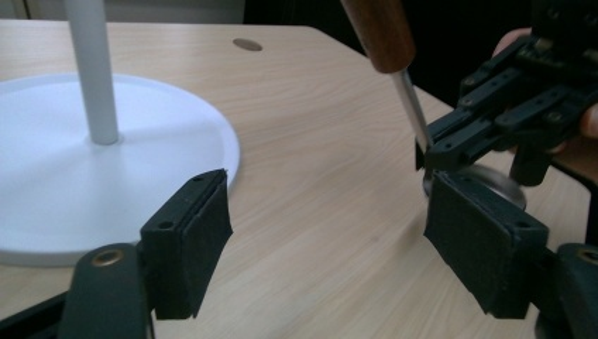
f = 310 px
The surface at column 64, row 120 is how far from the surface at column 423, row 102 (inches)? 19.3 inches
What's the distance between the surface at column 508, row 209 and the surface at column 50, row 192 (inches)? 9.2 inches
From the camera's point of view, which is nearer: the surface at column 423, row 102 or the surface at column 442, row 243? the surface at column 442, row 243
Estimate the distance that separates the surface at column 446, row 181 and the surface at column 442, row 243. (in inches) 0.8 inches
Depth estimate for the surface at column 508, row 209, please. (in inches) 2.9 inches
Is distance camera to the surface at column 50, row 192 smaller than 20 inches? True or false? true
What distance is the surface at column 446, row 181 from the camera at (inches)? 3.5 inches
